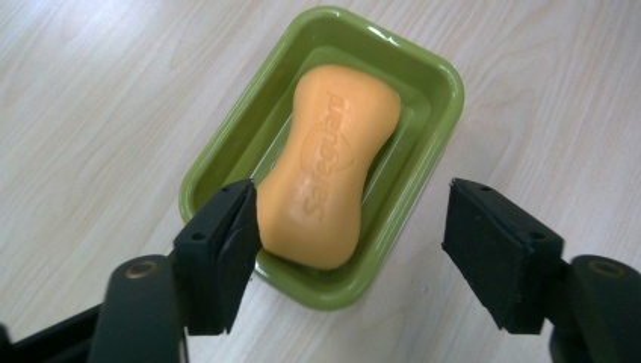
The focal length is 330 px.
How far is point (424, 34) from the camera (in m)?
0.20
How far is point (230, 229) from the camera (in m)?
0.08
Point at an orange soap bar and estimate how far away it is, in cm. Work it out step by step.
Pixel: (345, 102)
Opposite edges: (292, 260), (355, 71)
Apparent size = sqrt((355 - 292)^2 + (260 - 71)^2) = 199 px
Actual size: about 9.0 cm
Depth = focal length * actual size / apparent size = 330 * 9.0 / 199 = 14.9 cm
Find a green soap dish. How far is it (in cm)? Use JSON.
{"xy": [328, 37], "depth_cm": 17.5}
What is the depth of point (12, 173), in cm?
18.1
